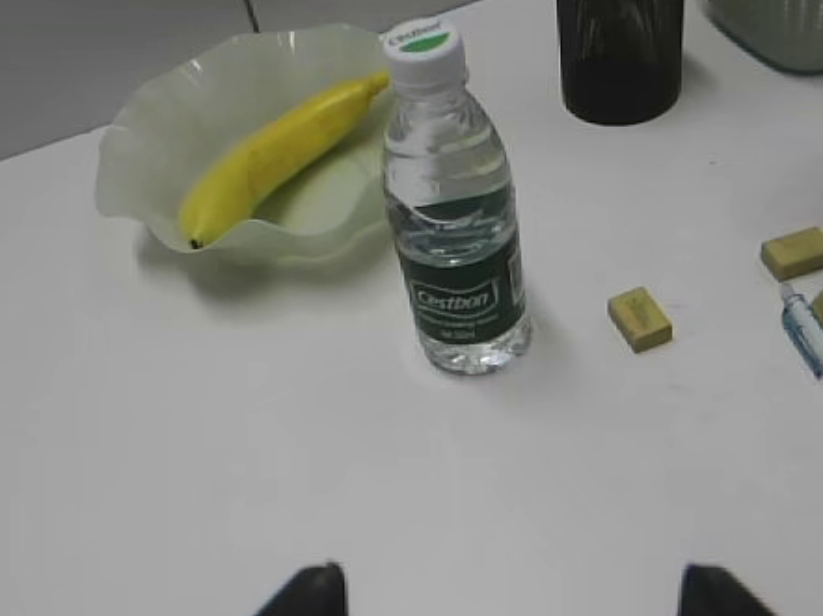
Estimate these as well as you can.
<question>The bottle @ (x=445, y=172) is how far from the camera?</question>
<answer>38 cm</answer>
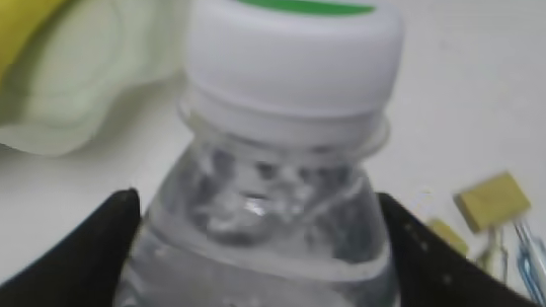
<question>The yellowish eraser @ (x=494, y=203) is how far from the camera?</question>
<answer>26 cm</answer>
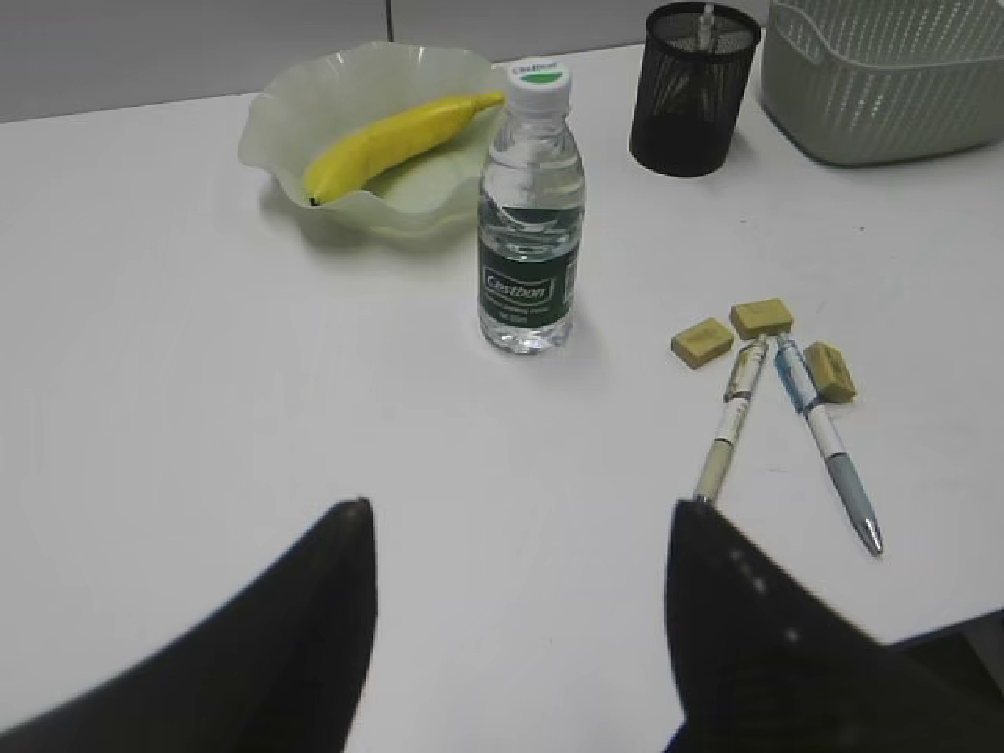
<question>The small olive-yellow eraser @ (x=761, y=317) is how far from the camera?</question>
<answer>48 cm</answer>
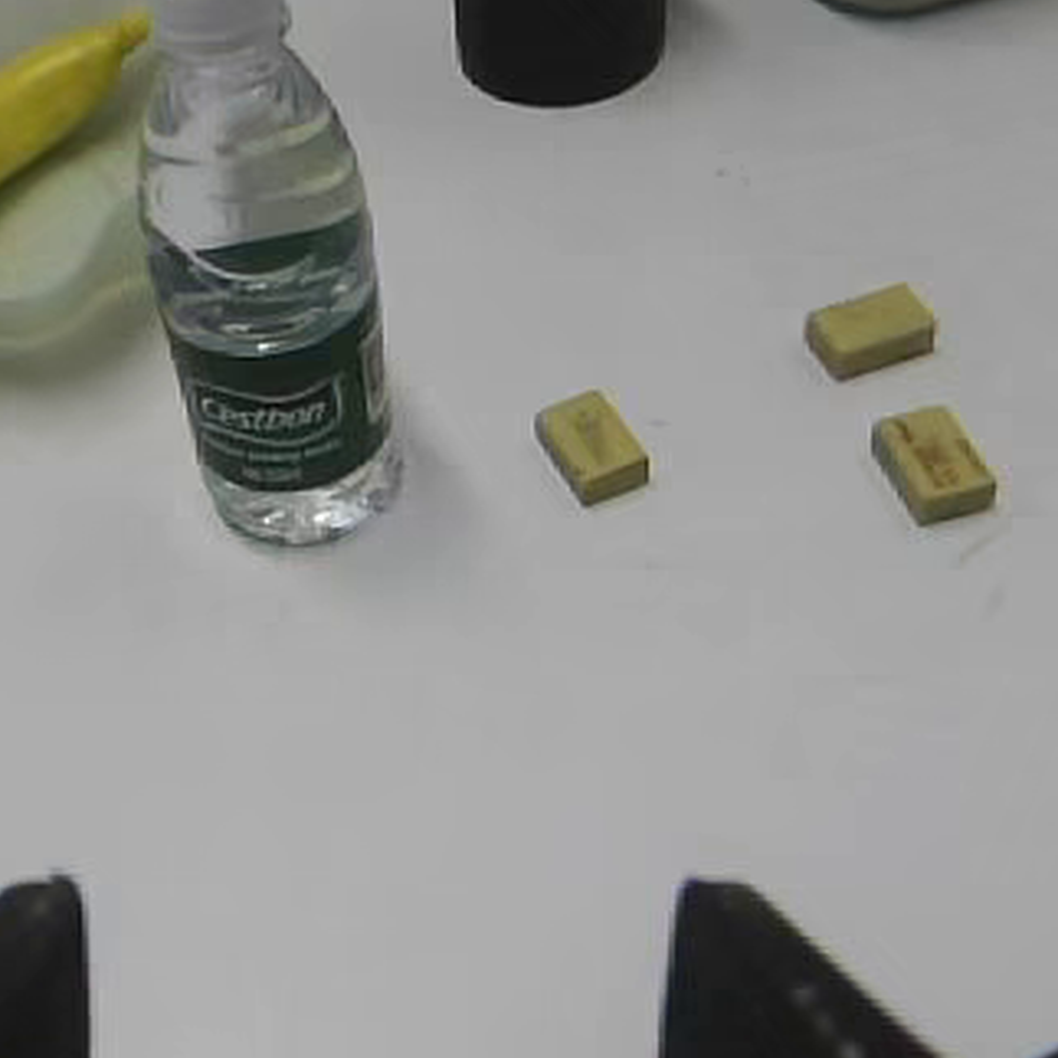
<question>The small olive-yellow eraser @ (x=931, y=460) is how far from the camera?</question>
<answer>44 cm</answer>
